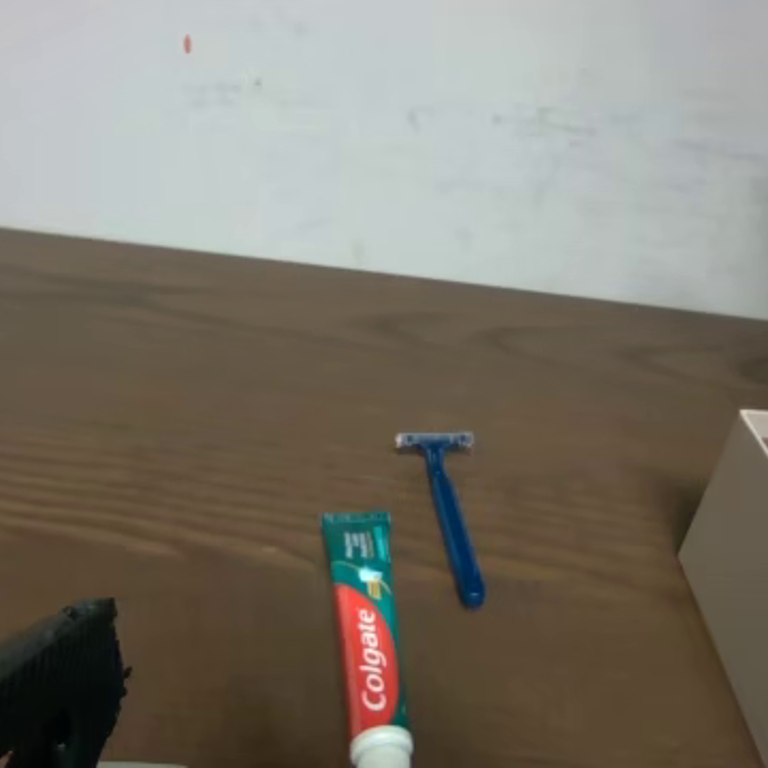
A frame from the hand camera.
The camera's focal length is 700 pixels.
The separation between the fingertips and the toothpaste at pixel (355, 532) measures 0.236 m.
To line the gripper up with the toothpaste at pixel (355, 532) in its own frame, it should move 0.039 m left and 0.133 m down.
